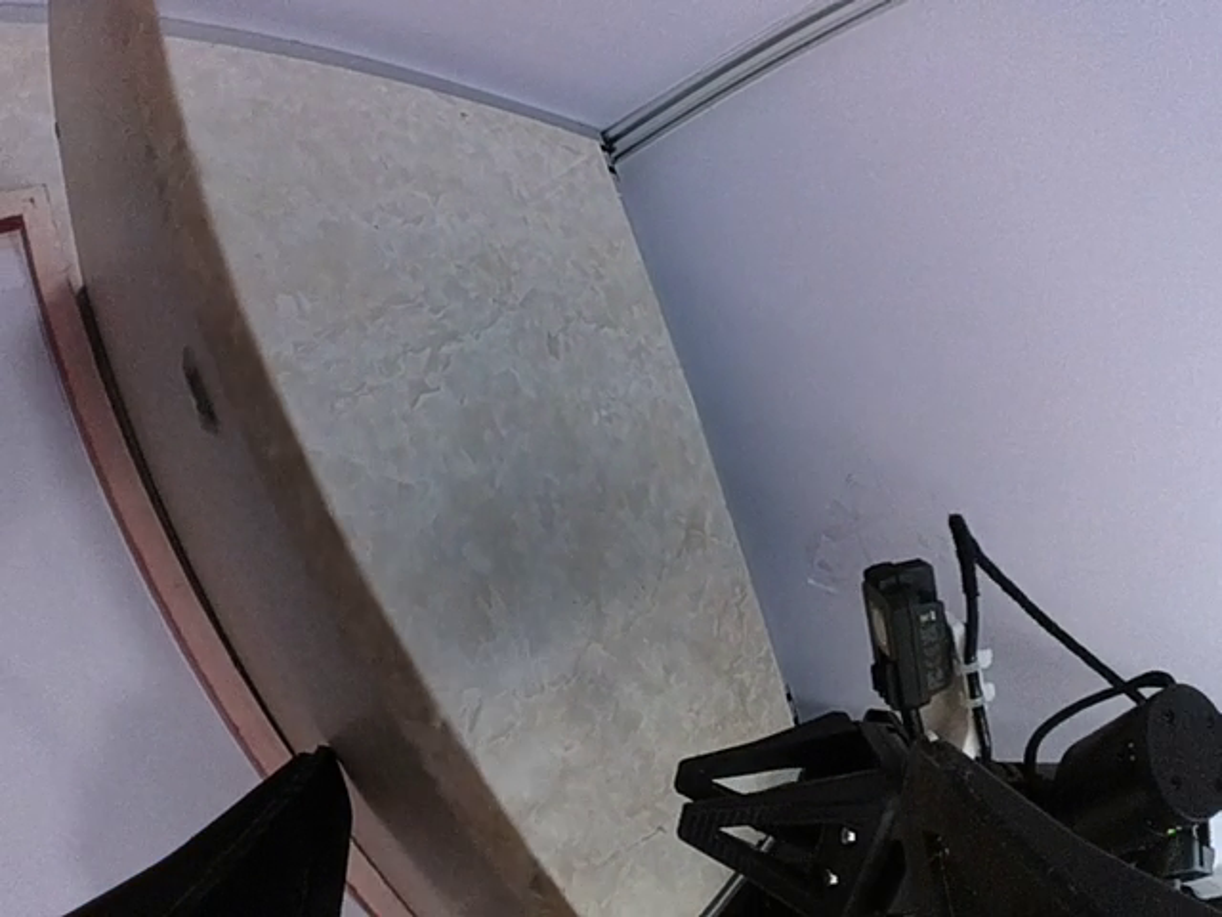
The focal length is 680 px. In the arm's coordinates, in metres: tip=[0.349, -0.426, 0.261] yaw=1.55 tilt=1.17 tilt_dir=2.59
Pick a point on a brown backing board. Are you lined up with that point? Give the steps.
Brown backing board: pixel (319, 682)
Where the gripper would land if it went straight down: (191, 747)
Error right in the image: about -0.039 m (measured in the arm's xy plane; from this camera angle, the point appears right of the landing spot)
Error up in the image: about 0.014 m
Image right, in the arm's axes = (cos(yaw), sin(yaw)) = (cos(1.55), sin(1.55)) = (0.021, 1.000)
Image up, in the arm's axes = (-sin(yaw), cos(yaw)) = (-1.000, 0.021)
Move = error right * image right + error up * image up = -0.039 * (0.021, 1.000) + 0.014 * (-1.000, 0.021) = (-0.015, -0.039) m
Goal = tip + move = (0.349, -0.426) + (-0.015, -0.039) = (0.334, -0.465) m
Length of the move = sqrt((-0.015)^2 + (-0.039)^2) = 0.042 m
Lined up (within 0.02 m)? 0.042 >= 0.02, so no
